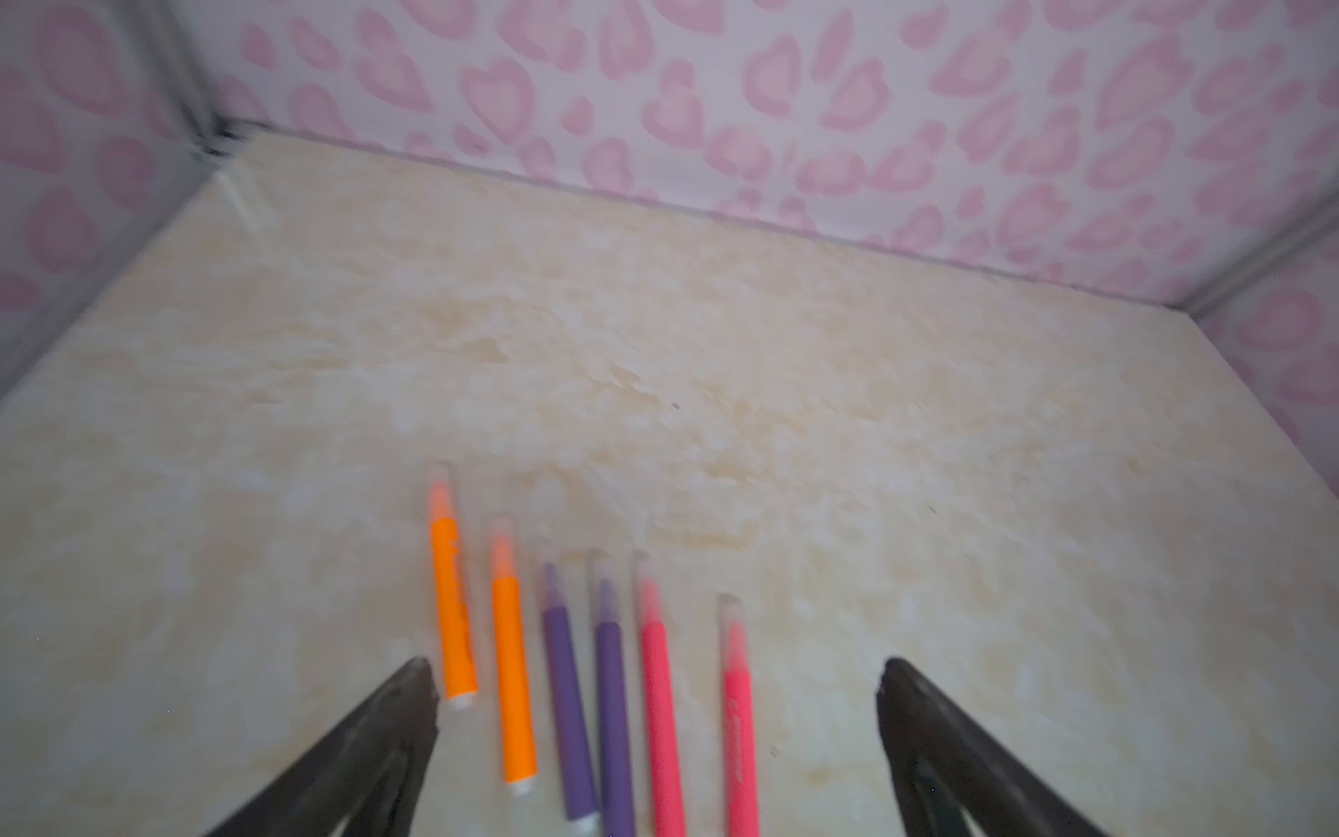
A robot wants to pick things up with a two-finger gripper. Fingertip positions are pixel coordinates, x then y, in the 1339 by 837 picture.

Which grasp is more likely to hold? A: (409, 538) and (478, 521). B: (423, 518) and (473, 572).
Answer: A

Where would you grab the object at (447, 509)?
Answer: [[417, 594], [484, 575]]

